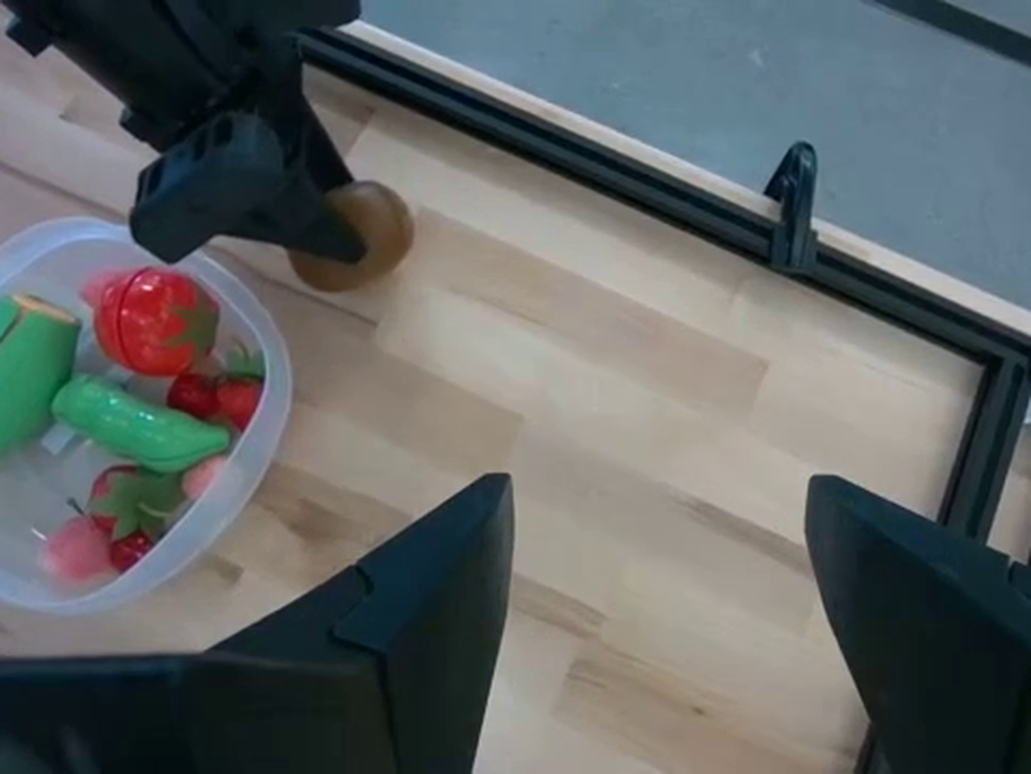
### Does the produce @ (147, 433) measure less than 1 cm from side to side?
No.

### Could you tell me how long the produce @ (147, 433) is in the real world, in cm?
7.6 cm or so.

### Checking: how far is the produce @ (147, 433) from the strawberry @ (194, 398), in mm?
Around 29 mm, point to point.

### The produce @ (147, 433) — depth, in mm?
I'd say 324 mm.

